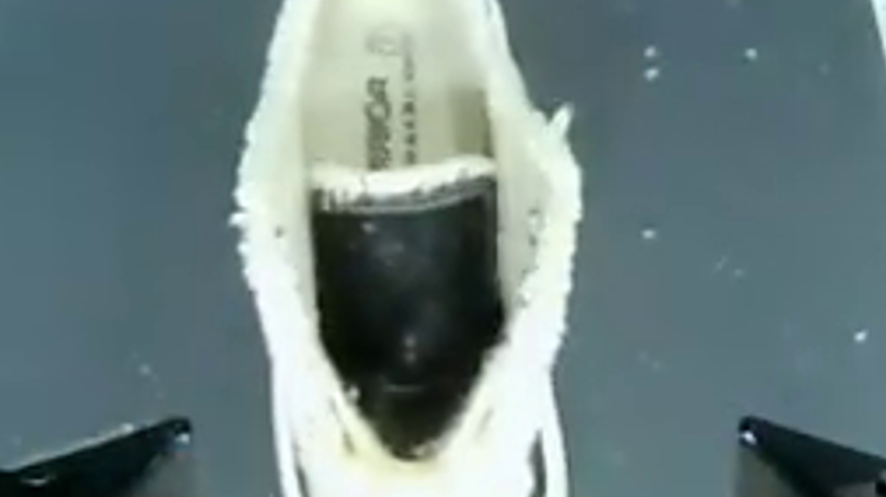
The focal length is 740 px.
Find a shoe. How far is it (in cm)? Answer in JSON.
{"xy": [407, 176], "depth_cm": 20.2}
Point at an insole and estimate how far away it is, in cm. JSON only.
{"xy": [390, 103], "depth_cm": 25.0}
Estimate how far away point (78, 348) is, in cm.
26.9
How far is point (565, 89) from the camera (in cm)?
27.9
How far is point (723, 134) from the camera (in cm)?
27.7
